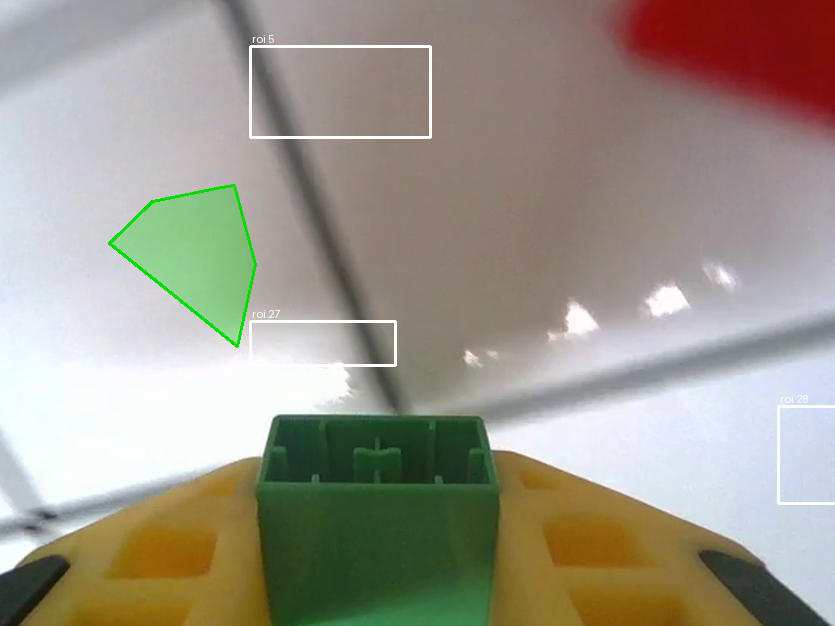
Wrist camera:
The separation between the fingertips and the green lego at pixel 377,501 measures 20 millimeters.
